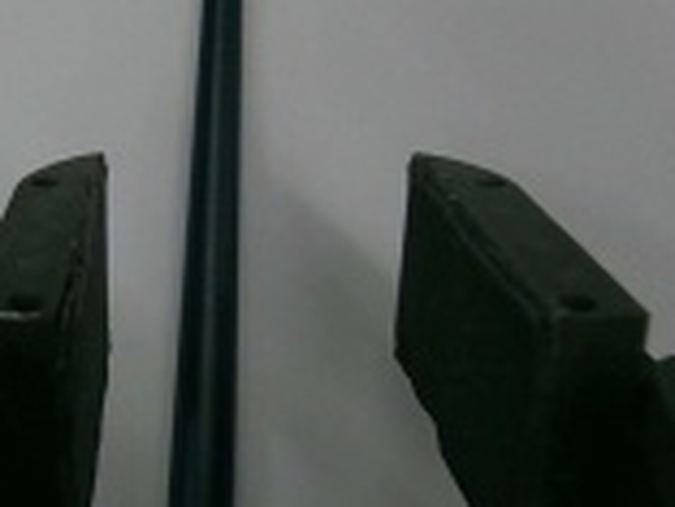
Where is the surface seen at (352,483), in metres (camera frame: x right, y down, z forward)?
(0.001, 0.028, 0.120)

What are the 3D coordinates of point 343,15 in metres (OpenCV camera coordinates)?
(0.001, -0.034, 0.135)

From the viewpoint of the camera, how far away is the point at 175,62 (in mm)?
130

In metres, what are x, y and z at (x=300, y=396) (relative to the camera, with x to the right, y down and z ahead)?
(-0.005, 0.018, 0.122)

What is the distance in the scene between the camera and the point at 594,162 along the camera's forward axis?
0.135 m

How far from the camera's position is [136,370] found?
120 millimetres

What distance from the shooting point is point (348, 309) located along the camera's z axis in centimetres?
12.5

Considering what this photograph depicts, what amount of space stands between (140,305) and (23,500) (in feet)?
0.164

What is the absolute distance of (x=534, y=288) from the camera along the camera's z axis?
7.7 cm

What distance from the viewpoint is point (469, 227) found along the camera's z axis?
0.086 m

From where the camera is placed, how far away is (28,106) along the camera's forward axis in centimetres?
12.5

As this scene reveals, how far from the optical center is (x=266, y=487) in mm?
119

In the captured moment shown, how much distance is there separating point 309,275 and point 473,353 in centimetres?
4.4

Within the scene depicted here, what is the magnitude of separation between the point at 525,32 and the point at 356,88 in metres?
0.026

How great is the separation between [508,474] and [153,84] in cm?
7.4

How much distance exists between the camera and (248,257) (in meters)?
0.125
